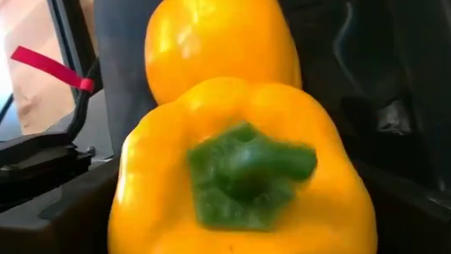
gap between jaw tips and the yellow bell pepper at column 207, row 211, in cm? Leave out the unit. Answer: 4
